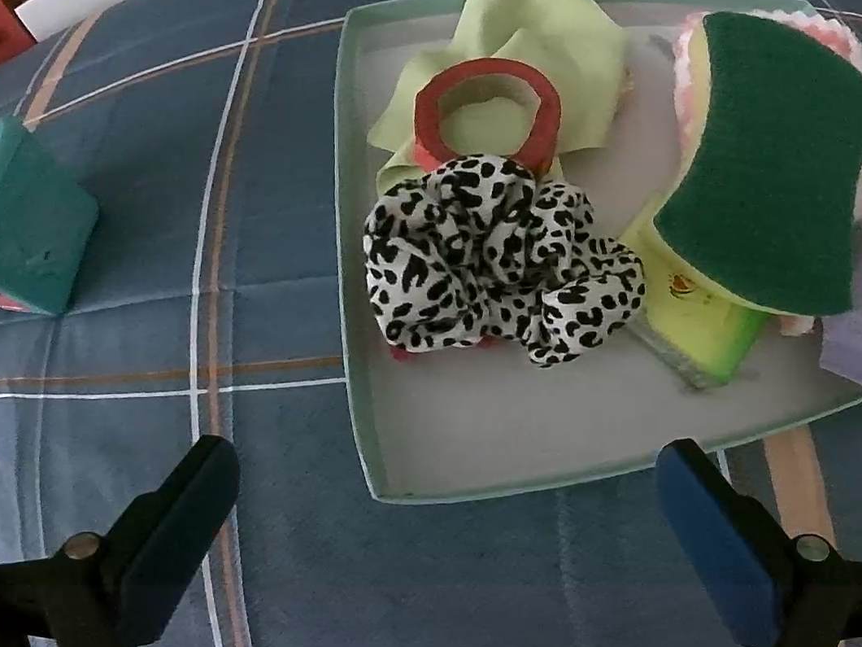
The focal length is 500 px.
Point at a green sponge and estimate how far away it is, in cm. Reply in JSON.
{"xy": [780, 159], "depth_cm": 12.5}
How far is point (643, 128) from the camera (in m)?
0.213
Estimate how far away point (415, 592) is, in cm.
14.9
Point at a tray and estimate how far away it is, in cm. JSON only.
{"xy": [350, 238], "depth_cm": 18.0}
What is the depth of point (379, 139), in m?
0.196
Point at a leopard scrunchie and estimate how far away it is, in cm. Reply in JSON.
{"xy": [499, 261], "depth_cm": 15.0}
